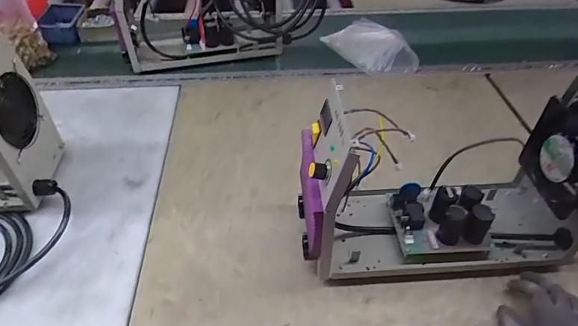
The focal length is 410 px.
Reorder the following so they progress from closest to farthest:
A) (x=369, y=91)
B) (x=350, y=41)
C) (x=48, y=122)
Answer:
(x=48, y=122) → (x=369, y=91) → (x=350, y=41)

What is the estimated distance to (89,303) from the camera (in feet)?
1.819

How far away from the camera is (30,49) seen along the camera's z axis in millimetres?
959

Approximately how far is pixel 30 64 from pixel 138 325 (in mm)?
738

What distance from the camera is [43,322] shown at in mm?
537

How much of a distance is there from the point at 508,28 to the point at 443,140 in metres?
0.566

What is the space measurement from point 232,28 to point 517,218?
0.737 m

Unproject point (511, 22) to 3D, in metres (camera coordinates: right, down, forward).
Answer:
(0.621, -0.392, 1.155)

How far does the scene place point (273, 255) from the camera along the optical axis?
0.611 m

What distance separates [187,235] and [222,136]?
230 millimetres

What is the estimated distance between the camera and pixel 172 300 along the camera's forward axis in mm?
553

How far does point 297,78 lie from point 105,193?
1.619ft

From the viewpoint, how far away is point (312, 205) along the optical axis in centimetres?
48.6

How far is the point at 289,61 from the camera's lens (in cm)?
101.9

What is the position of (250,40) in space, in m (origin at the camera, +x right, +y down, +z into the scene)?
(-0.094, -0.301, 1.016)

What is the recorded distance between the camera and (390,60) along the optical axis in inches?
40.77

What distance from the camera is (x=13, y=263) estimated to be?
611 mm

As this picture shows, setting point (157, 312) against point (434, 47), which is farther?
point (434, 47)

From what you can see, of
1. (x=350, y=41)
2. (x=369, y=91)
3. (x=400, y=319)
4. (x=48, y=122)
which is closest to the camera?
(x=400, y=319)

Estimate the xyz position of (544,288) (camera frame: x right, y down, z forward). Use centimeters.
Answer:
(32.5, 15.9, 52.6)

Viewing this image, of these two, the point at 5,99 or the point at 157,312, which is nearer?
the point at 157,312

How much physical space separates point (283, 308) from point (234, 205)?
0.673ft

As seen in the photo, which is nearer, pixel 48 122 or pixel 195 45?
pixel 48 122
